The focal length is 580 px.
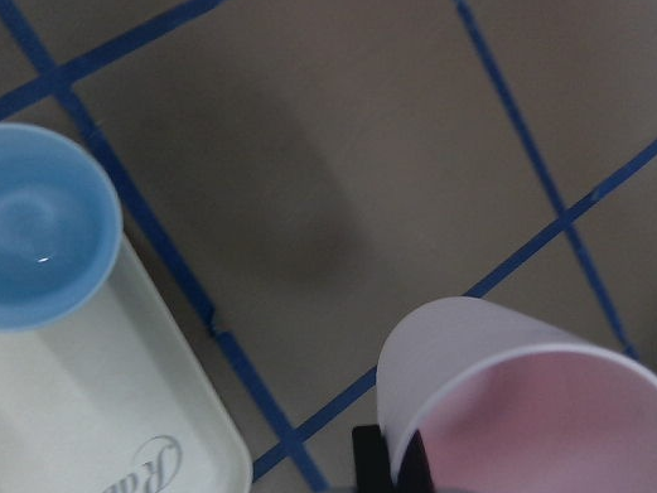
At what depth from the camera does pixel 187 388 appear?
32.3cm

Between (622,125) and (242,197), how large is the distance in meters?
0.296

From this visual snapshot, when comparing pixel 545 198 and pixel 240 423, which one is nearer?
pixel 240 423

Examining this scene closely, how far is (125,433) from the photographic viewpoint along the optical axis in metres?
0.313

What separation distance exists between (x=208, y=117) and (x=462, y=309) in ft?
0.649

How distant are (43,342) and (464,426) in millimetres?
213

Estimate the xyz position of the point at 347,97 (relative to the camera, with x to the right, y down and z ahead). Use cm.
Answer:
(1.2, -9.2, 36.1)

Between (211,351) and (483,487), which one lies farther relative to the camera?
(211,351)

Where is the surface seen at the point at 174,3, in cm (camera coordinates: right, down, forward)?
(-8.5, -13.4, 32.6)

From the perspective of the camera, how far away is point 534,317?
16.16 inches

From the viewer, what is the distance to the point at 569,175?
42.1 cm

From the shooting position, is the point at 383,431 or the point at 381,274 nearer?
the point at 383,431

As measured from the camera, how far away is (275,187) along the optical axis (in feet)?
1.132

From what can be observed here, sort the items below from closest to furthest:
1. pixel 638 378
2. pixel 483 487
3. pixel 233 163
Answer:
pixel 638 378 < pixel 483 487 < pixel 233 163

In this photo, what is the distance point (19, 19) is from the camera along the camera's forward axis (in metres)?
0.299

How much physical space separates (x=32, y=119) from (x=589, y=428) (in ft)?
0.945

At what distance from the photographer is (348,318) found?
1.184ft

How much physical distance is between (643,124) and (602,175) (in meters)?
0.059

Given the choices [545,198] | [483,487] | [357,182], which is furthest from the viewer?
[545,198]

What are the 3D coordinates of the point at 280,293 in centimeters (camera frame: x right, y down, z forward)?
(-2.8, 2.8, 34.6)

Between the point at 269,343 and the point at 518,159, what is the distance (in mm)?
213

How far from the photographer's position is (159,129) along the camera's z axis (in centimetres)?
32.2

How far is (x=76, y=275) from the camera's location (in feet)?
0.955
